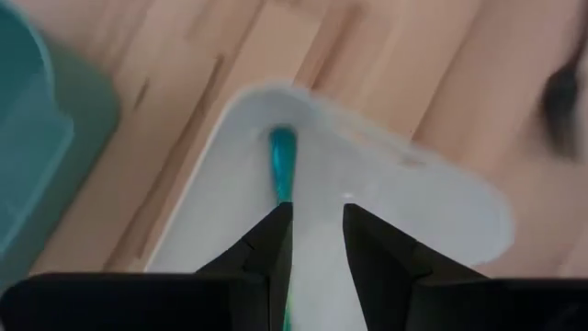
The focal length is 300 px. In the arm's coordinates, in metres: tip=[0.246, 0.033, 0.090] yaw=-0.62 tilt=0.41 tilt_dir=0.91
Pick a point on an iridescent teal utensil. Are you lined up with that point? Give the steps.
Iridescent teal utensil: at (282, 171)
Spot straight below the gripper: (308, 203)
Gap right in the picture ~ -0.018 m
Gap up in the picture ~ 0.022 m
Picture right, in the arm's axes = (cos(yaw), sin(yaw)) = (cos(-0.62), sin(-0.62)) = (0.814, -0.581)
Picture up, in the arm's axes = (-sin(yaw), cos(yaw)) = (0.581, 0.814)
Move = gap right * picture right + gap up * picture up = -0.018 * (0.814, -0.581) + 0.022 * (0.581, 0.814) = (-0.002, 0.028) m
Target = tip + move = (0.246, 0.033) + (-0.002, 0.028) = (0.244, 0.061) m
Distance to move = sqrt((-0.002)**2 + 0.028**2) = 0.028 m
Lined up (within 0.02 m)? 0.028 >= 0.02, so no
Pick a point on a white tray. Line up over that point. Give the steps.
White tray: at (431, 198)
Spot straight below the gripper: (308, 203)
Gap right in the picture ~ 0.089 m
Gap up in the picture ~ 0.003 m
Picture right, in the arm's axes = (cos(yaw), sin(yaw)) = (cos(-0.62), sin(-0.62)) = (0.814, -0.581)
Picture up, in the arm's axes = (-sin(yaw), cos(yaw)) = (0.581, 0.814)
Move = gap right * picture right + gap up * picture up = 0.089 * (0.814, -0.581) + 0.003 * (0.581, 0.814) = (0.074, -0.049) m
Target = tip + move = (0.246, 0.033) + (0.074, -0.049) = (0.320, -0.016) m
Distance to move = sqrt(0.074**2 + (-0.049)**2) = 0.089 m
Already lined up (within 0.02 m)? 0.089 >= 0.02, so no
